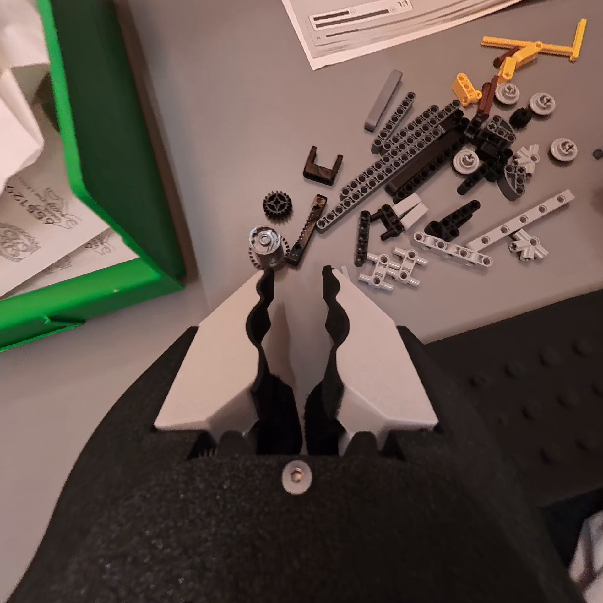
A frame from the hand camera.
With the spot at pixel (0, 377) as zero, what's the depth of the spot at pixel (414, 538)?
Around -5.0 in, I think.
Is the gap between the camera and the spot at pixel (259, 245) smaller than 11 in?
Yep.
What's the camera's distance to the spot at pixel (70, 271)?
Around 5.7 in.
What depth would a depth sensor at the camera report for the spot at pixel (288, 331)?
That's 6.8 in.
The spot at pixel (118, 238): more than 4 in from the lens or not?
Yep.
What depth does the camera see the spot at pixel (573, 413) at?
Around 5.6 in.
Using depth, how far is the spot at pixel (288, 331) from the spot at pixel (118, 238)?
Best guess: 4.5 in.
